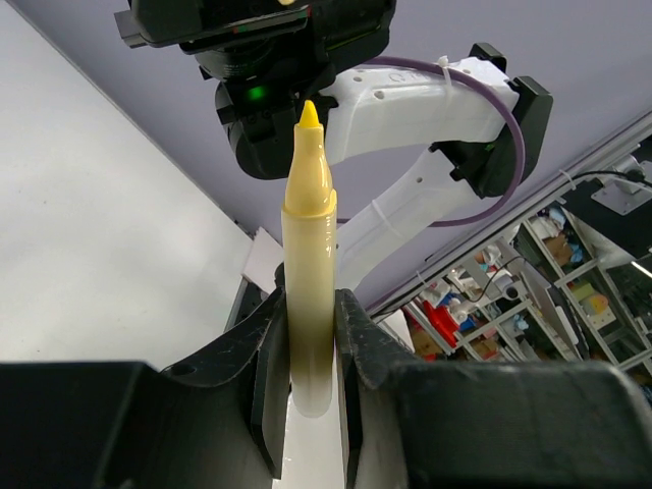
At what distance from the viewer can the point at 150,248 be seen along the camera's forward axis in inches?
19.28

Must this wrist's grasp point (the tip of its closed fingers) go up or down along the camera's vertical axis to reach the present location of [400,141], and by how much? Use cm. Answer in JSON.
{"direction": "up", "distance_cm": 10.7}

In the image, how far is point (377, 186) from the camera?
77.1 centimetres

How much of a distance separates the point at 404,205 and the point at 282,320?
1.128ft

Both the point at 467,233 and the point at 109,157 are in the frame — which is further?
the point at 467,233

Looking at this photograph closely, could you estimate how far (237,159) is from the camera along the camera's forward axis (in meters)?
0.262

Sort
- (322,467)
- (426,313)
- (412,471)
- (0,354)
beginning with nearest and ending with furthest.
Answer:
(412,471), (0,354), (322,467), (426,313)

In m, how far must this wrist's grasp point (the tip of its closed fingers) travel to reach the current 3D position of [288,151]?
0.144

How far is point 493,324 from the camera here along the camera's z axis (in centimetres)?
418.1

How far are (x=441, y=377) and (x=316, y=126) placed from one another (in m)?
0.077

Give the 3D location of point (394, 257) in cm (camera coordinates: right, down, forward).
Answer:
(13.6, 1.4, 82.7)

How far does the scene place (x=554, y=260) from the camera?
159.90 inches

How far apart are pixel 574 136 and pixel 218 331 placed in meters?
0.696

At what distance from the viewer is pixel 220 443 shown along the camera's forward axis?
0.049 meters

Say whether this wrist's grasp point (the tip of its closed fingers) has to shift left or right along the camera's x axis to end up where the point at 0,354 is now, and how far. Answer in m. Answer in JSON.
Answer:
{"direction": "left", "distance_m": 0.229}

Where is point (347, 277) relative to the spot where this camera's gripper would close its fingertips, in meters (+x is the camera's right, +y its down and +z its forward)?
(0.028, 0.016, 0.321)

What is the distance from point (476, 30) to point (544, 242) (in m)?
3.894

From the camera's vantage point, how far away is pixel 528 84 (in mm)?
327

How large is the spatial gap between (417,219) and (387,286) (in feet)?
1.440

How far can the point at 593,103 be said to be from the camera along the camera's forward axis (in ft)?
2.270

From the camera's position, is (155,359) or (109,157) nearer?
(155,359)

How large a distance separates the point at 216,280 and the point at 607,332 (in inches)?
194.26

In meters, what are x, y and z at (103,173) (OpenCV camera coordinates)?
(-0.288, -0.098, 0.504)

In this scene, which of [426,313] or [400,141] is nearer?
[400,141]

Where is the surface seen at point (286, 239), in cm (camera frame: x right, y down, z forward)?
(-1.1, -0.3, 10.7)

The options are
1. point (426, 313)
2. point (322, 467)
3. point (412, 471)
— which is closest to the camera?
point (412, 471)

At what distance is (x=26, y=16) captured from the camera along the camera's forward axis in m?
0.620
